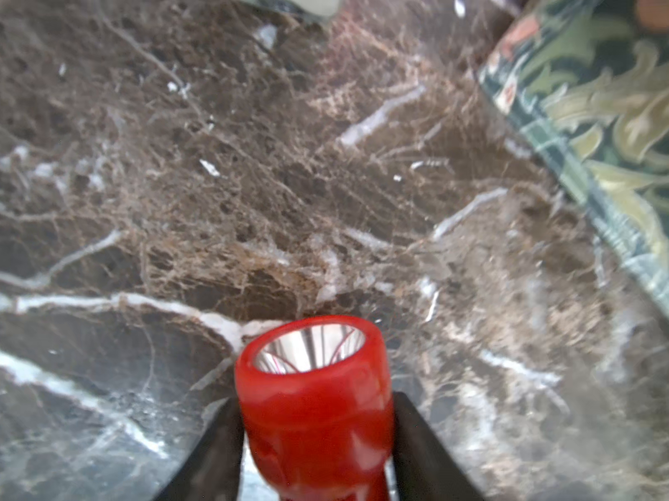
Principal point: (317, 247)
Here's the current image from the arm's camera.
> Locate the red flashlight in 3D relative to the camera. Output x, y, z in centimeters, where the axes are x right, y forward, z up.
(-0.7, 6.8, -3.0)
> Report the 3D vector pointing from the gripper's fingertips to the marble. Axes: x right, y forward, z up. Units: centimeters.
(-4.3, 0.4, 7.6)
